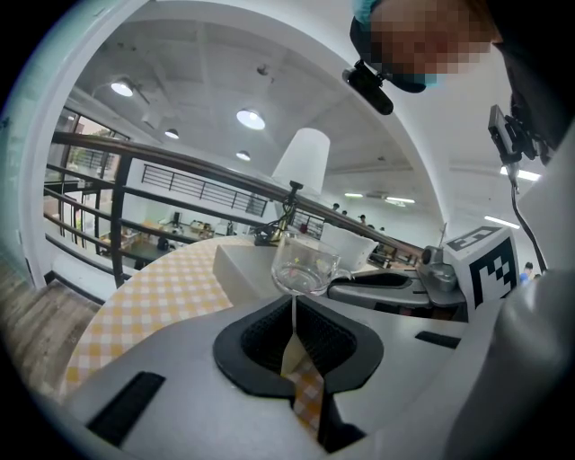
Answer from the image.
The distance between the lens and the cup seen at (304, 264) is 0.135 m.
Relative to the camera, the surface at (296, 258) sits at a depth of 0.136 m.
Of the surface at (390, 279) and the surface at (217, 280), the more remote from the camera is the surface at (217, 280).
The camera sees the surface at (288, 179) at a depth of 0.352 m.
In camera coordinates, the surface at (351, 301) has a depth of 0.109 m.
The distance from the camera to the surface at (305, 257) is 0.134 m.
In camera coordinates, the surface at (335, 293) has a depth of 0.123 m.
The cup seen at (304, 264) lies at a distance from the surface at (305, 257) of about 0.008 m.
